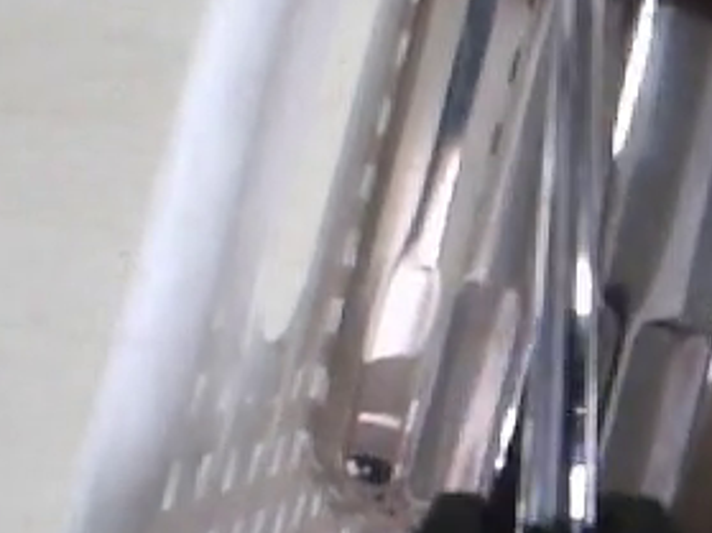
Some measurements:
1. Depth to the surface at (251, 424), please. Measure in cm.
15.0 centimeters
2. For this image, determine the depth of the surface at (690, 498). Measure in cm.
13.9 centimeters
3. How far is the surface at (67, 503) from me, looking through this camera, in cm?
21.2 centimeters
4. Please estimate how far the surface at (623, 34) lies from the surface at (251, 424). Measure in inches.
2.5 inches
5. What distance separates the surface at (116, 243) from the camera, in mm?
214 millimeters
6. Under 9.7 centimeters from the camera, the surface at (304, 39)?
no
